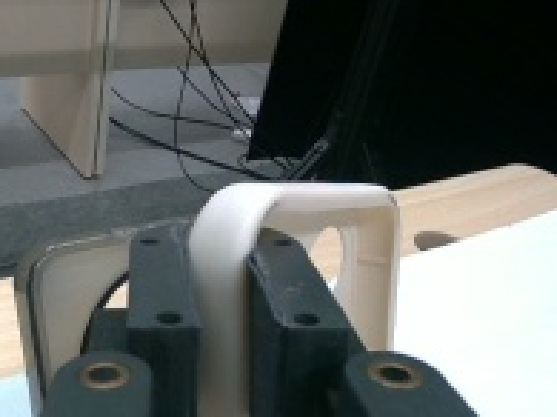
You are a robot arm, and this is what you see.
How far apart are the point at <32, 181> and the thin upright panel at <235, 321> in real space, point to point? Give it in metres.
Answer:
1.7 metres.
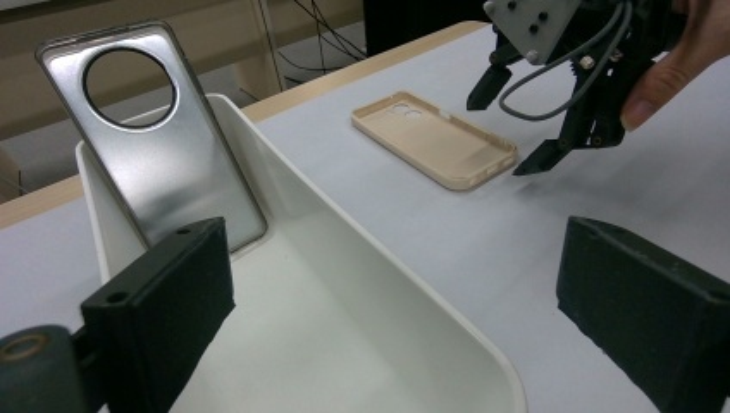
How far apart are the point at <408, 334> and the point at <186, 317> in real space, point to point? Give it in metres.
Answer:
0.1 metres.
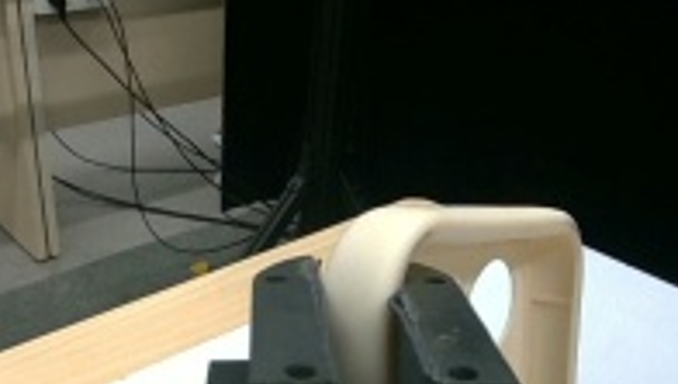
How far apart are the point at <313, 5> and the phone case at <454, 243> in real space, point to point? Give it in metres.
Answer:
1.4 metres.
